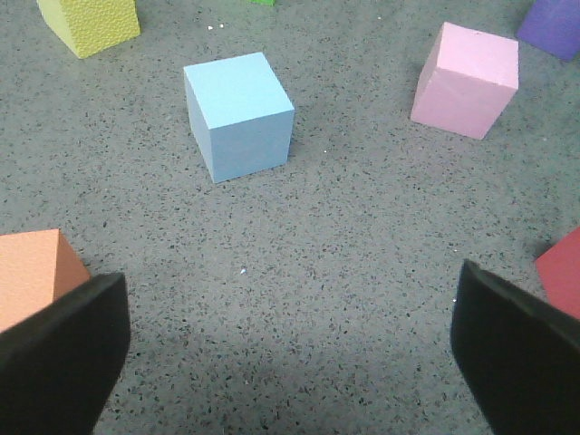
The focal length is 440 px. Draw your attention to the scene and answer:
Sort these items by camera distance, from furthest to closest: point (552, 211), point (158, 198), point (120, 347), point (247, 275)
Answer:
point (552, 211), point (158, 198), point (247, 275), point (120, 347)

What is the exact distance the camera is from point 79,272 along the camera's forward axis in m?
0.26

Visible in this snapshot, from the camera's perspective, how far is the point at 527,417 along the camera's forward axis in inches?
2.92

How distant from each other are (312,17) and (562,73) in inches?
10.01

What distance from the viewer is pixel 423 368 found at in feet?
0.89

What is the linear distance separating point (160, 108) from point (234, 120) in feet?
0.36

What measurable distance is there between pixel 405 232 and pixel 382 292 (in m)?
0.05

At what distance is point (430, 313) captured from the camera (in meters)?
0.29

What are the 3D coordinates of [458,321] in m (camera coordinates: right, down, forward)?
(0.036, 0.026, 0.095)

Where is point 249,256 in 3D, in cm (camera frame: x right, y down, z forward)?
(-2.8, 4.0, 30.0)

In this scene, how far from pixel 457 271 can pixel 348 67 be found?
212mm

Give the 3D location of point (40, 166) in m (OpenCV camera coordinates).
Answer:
(-0.181, -0.022, 0.324)

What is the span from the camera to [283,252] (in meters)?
0.30

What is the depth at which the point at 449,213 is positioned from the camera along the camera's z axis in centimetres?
33.7

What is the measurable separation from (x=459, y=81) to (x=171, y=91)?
232mm

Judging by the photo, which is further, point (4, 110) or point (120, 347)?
point (4, 110)

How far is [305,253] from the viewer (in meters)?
0.31

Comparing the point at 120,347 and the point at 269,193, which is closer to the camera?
the point at 120,347

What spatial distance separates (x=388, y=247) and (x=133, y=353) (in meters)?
0.18

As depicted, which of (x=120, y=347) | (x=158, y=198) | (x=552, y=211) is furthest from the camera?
(x=552, y=211)

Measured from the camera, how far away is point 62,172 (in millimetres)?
322

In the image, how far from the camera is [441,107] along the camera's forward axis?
36.5 centimetres
